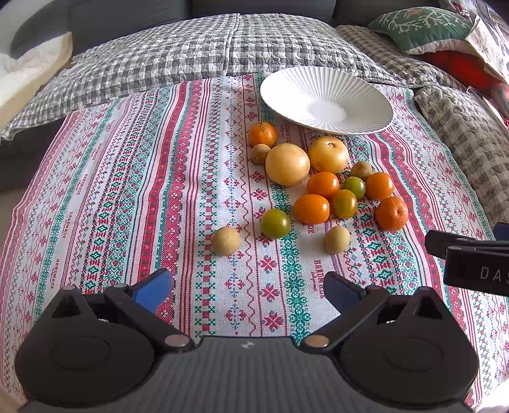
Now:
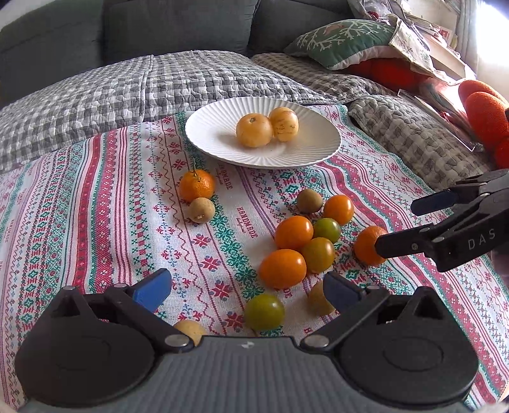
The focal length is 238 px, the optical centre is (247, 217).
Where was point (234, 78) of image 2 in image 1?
[312, 48]
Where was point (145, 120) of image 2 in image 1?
[227, 74]
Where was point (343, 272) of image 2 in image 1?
[361, 227]
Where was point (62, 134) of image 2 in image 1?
[151, 79]
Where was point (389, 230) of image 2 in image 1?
[414, 209]
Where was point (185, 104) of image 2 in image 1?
[265, 65]
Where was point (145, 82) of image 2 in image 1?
[230, 41]
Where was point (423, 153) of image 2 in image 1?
[473, 152]
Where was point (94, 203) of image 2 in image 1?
[177, 136]
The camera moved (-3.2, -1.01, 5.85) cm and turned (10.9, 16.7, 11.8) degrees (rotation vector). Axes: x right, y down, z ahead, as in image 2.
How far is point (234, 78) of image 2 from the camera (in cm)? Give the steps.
In image 1: (312, 48)
Lens distortion: too large to triangulate
Estimated depth ≈ 41.3 cm
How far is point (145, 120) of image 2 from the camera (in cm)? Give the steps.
In image 1: (227, 74)
Lens distortion: too large to triangulate
Estimated depth ≈ 36.4 cm
